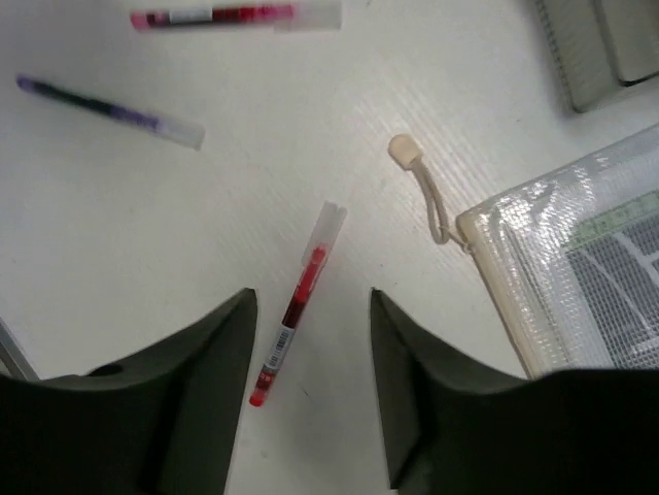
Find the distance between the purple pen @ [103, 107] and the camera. 27.5 cm
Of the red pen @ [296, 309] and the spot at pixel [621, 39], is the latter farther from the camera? No
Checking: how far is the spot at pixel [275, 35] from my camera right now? 25.9 cm
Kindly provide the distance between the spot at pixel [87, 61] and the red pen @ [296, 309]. 22.7 cm
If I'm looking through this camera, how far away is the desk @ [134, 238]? 27.9 cm
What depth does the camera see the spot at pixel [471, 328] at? 24.8 cm
